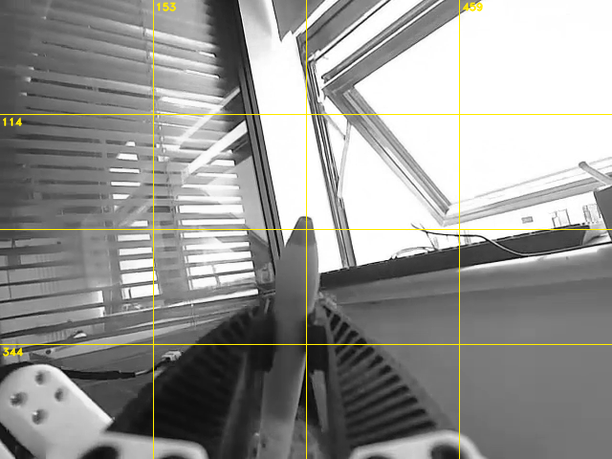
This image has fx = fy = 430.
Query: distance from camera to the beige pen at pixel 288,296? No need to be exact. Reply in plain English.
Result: The depth of the beige pen at pixel 288,296 is 0.12 m.
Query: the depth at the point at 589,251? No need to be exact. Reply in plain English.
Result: Judging by eye, the point at 589,251 is 0.39 m from the camera.
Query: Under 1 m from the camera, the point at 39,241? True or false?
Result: True.
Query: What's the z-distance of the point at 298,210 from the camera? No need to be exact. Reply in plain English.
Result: From where the picture was taken, the point at 298,210 is about 0.81 m away.
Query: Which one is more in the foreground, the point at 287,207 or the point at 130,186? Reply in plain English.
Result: Comparing how far the point at 287,207 and the point at 130,186 are from the camera, the nearer is the point at 130,186.
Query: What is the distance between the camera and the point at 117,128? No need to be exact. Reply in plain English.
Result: In camera coordinates, the point at 117,128 has a depth of 0.69 m.
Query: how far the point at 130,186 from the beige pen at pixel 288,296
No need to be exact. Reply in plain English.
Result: distance from the point at 130,186 to the beige pen at pixel 288,296 is roughly 0.64 m
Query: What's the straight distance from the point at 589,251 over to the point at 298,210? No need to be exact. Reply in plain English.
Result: The estimated distance from the point at 298,210 to the point at 589,251 is 0.51 m.
